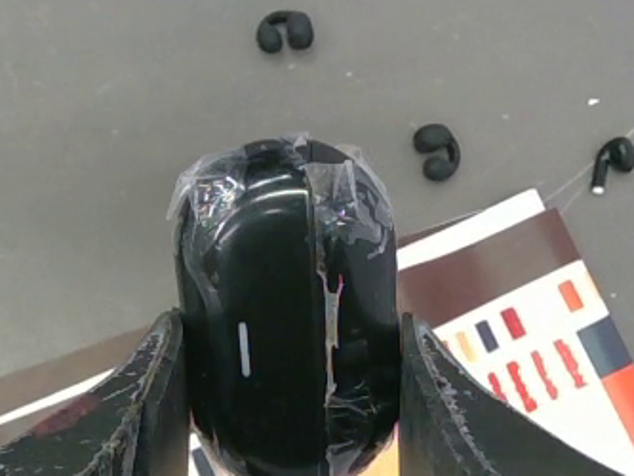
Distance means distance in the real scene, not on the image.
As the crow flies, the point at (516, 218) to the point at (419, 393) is 24.8 cm.
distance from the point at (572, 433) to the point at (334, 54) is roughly 20.4 cm
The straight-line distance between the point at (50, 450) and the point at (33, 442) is 0.4 cm.
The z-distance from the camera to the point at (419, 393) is 10.7 cm.
